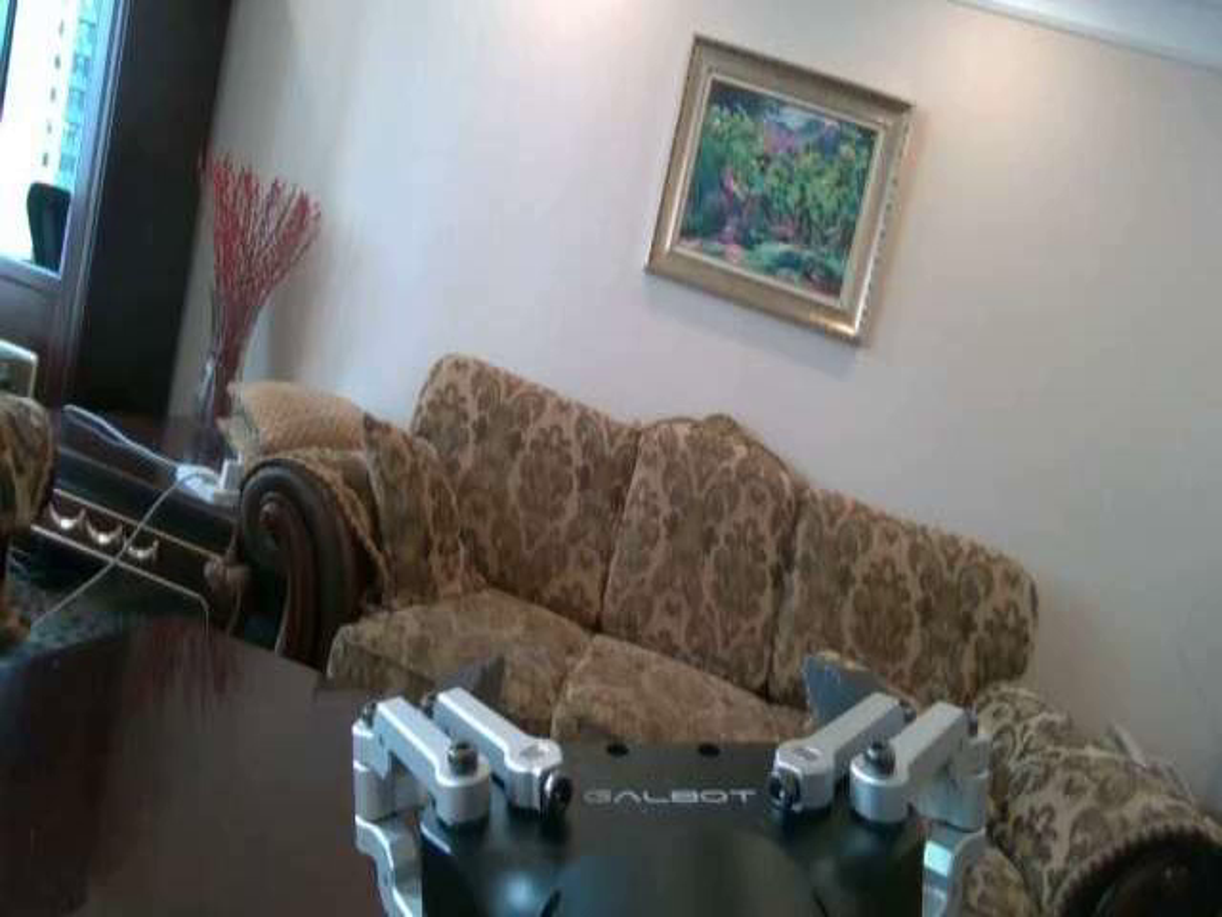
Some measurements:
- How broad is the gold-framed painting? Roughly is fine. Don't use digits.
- seventy-nine centimetres
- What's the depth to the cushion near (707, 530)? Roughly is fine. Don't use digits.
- one hundred ninety-eight centimetres
